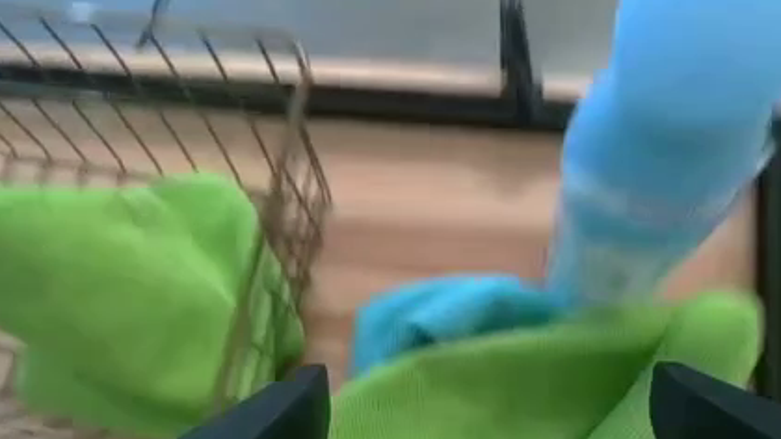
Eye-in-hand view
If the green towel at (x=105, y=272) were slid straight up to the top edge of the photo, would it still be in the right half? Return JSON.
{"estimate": "no"}
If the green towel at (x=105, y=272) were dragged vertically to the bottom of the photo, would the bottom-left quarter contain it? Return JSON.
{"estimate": "yes"}
